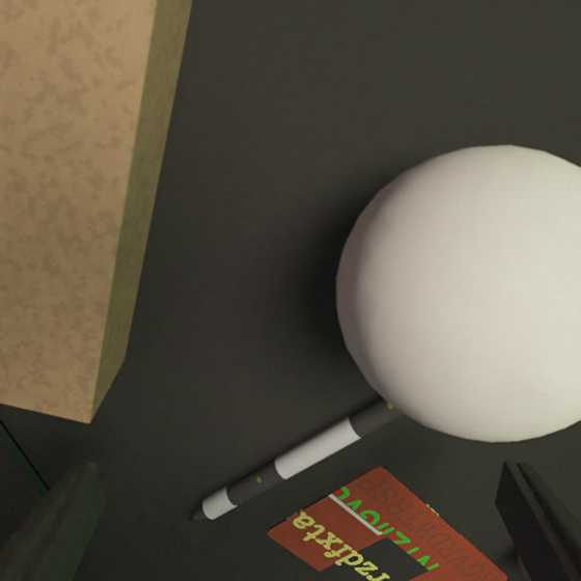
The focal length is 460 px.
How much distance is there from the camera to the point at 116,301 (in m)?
0.103

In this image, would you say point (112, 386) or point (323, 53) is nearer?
point (323, 53)

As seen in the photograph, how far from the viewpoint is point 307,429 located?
0.488ft

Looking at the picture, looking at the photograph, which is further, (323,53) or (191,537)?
(191,537)

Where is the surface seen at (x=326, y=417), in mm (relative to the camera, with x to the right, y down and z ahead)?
(11, 40, 146)

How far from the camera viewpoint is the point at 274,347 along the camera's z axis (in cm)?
13.4

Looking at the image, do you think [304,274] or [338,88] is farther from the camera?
[304,274]

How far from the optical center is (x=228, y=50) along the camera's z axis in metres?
0.098

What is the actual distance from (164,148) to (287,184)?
3.0 cm

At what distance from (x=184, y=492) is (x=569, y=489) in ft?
0.442

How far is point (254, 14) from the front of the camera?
3.75 inches

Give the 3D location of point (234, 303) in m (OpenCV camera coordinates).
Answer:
(-0.015, 0.004, 0.127)

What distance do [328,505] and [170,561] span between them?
70mm

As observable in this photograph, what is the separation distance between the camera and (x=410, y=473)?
0.158m

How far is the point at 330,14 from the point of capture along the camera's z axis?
9.5 cm

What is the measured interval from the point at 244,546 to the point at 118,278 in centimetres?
12.9

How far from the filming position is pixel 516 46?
0.320 feet

